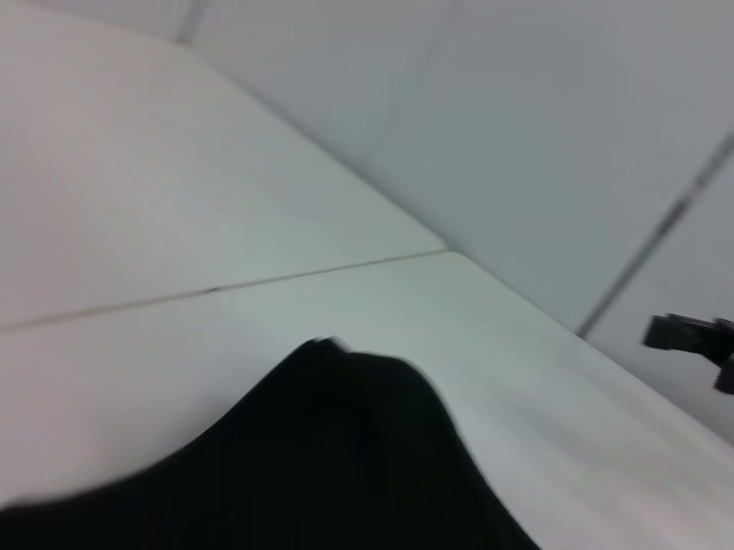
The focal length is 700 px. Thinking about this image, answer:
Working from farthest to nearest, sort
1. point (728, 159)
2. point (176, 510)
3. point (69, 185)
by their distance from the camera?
point (728, 159) > point (69, 185) > point (176, 510)

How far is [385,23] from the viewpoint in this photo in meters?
0.938

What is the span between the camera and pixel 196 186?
0.679 m

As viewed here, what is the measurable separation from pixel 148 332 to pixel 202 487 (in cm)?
13.3

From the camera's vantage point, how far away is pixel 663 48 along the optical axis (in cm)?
77.1

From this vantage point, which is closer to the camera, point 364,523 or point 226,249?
point 364,523

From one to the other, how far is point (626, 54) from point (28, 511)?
0.746 m

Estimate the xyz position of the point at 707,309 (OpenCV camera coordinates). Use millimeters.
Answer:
(388, 35, 788)

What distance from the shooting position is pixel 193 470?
35.6 cm

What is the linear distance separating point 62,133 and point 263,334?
0.282 metres

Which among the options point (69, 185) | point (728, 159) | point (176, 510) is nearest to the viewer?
point (176, 510)

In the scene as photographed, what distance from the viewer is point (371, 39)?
3.122 feet

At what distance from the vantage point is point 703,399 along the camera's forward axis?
0.806 m

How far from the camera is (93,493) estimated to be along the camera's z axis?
0.322 m

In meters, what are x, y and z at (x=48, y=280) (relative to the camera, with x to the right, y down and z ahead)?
(-0.195, 0.001, 0.444)

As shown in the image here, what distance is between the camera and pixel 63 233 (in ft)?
1.629

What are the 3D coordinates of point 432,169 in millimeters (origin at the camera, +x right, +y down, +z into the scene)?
(98, -146, 927)

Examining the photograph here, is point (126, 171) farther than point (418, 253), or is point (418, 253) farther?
point (418, 253)

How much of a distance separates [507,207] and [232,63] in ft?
1.613

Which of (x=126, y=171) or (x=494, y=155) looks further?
(x=494, y=155)

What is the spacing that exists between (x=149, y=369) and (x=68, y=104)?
1.257 ft

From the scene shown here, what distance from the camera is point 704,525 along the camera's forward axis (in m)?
0.589

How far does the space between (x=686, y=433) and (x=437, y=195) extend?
16.10 inches
